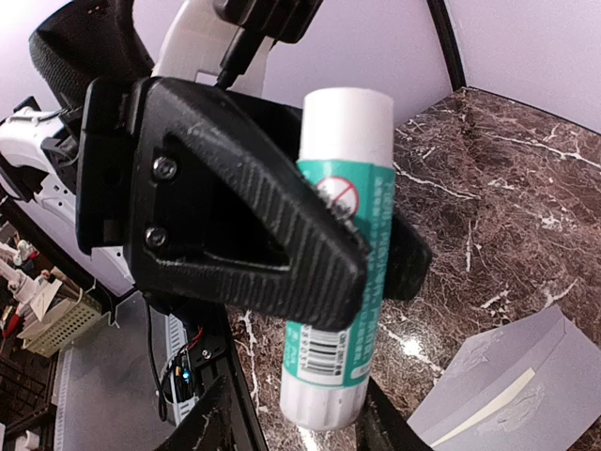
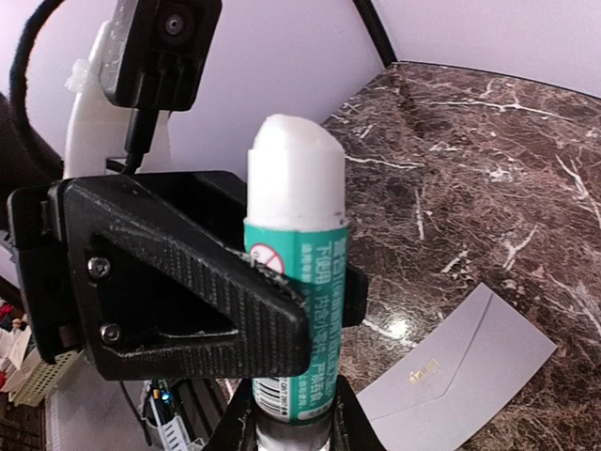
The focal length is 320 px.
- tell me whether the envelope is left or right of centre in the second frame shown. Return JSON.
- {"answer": "right"}
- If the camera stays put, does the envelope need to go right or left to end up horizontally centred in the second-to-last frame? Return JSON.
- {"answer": "left"}
